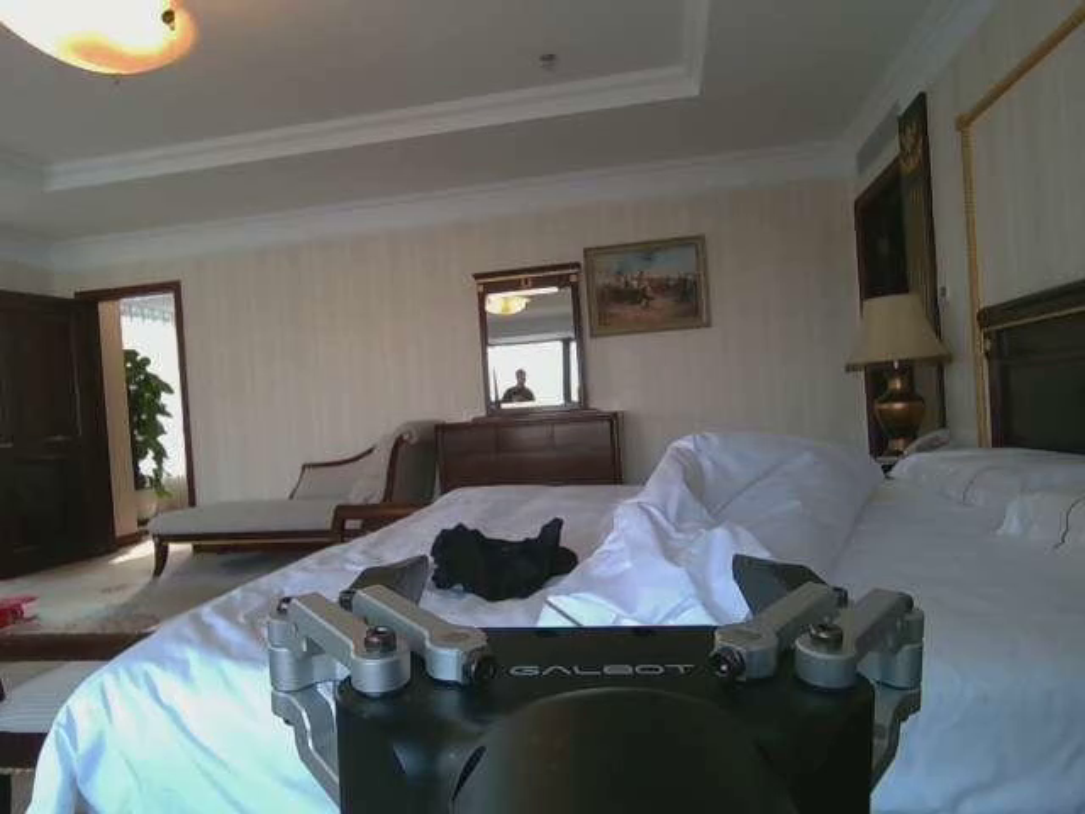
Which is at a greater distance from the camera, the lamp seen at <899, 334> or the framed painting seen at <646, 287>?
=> framed painting
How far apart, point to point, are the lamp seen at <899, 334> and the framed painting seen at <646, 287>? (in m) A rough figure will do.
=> 1.81
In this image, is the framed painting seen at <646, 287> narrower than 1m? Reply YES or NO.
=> YES
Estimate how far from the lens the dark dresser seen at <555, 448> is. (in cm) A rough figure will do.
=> 403
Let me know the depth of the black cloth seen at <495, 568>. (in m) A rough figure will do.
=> 1.18
